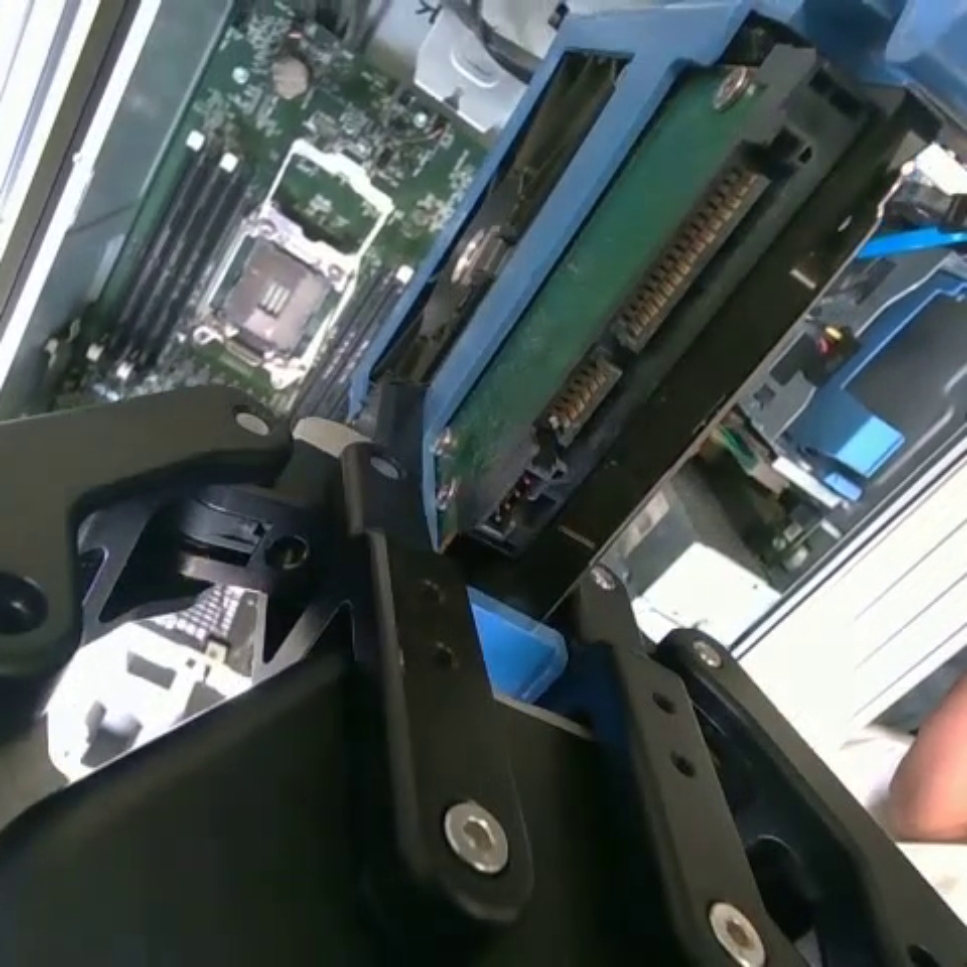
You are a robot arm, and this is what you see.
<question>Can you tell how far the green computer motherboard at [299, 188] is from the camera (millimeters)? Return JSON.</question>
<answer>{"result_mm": 473}</answer>
